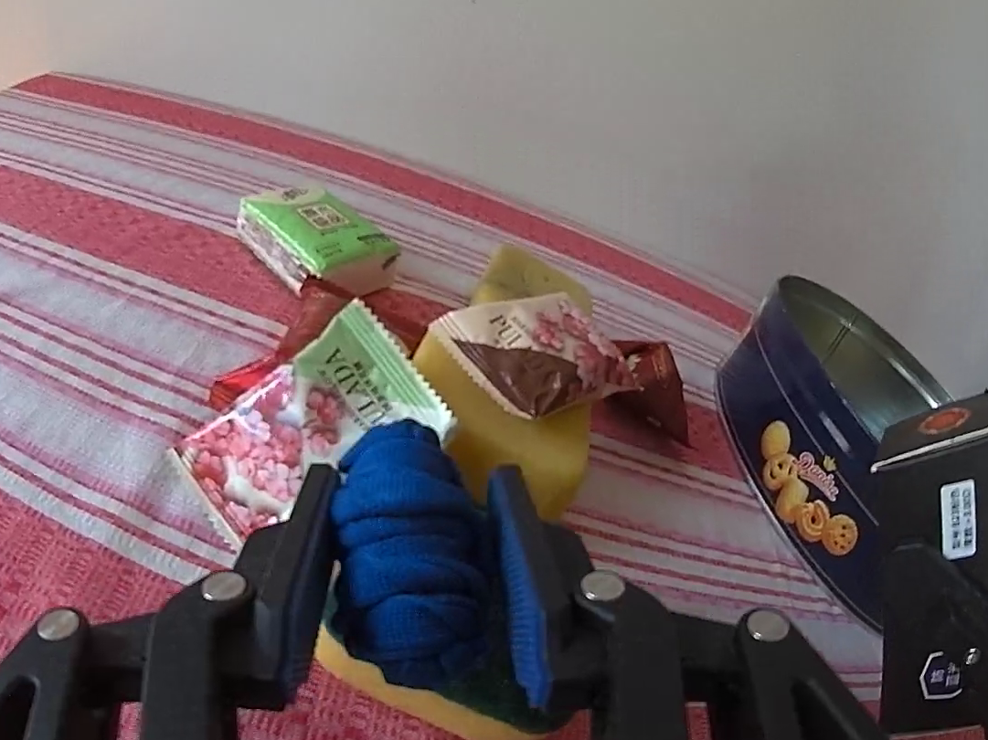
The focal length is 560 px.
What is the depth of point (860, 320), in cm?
31.2
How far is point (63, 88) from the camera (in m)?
0.331
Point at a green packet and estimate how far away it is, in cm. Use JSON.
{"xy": [299, 232], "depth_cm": 21.4}
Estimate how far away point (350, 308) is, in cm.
15.4
